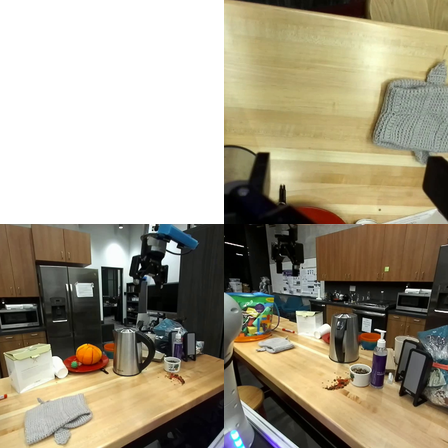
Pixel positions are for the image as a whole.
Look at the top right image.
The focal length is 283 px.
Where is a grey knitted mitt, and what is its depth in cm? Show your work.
Position in the image: (428, 115)
Opposite edges: (410, 150), (445, 63)
Span in pixels = sqrt((445 - 410)**2 + (150 - 63)**2) = 94 px
Physical span ~ 18.6 cm
Distance = focal length * physical span / span in pixels = 283 * 18.6 / 94 = 56.0 cm
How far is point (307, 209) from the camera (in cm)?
62.7
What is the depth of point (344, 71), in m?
0.540
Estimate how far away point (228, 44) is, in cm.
49.2
